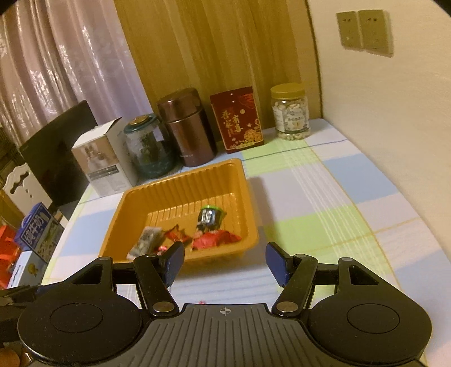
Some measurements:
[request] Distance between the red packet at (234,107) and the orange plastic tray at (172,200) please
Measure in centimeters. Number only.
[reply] 26.3
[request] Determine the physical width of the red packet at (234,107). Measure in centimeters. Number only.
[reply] 10.3
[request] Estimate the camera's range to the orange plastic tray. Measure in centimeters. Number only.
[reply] 44.9
